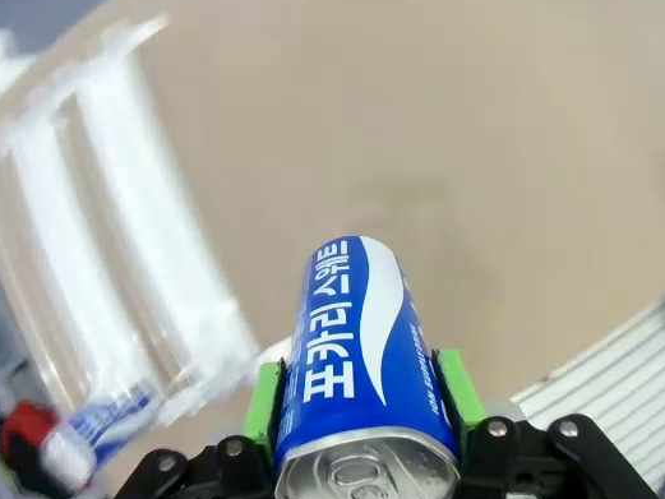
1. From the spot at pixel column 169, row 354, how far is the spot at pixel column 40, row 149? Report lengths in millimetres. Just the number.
280
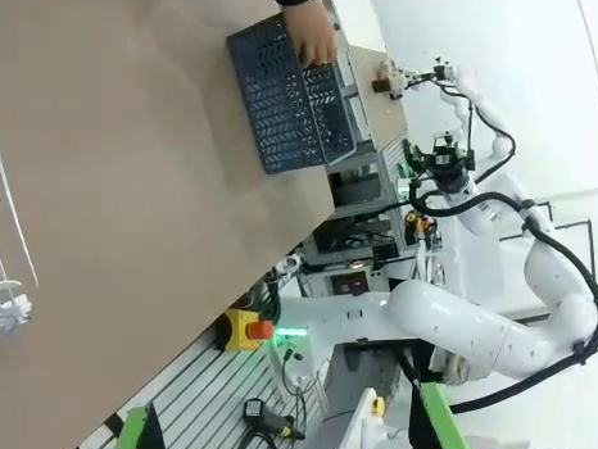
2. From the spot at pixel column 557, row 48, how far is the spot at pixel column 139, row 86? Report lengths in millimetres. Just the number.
4122
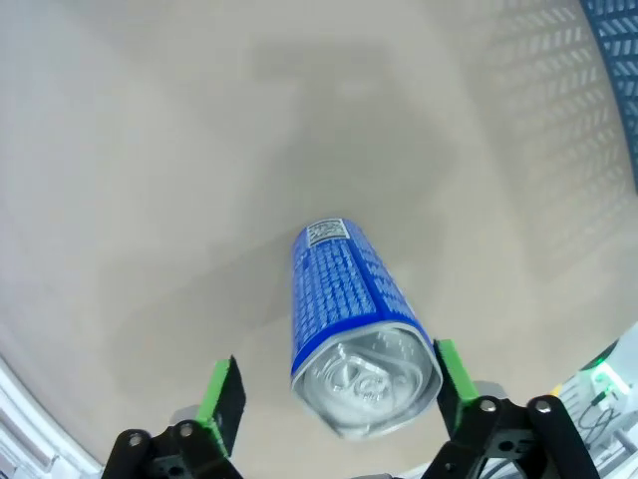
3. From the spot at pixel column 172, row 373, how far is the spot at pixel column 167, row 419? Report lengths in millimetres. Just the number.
57
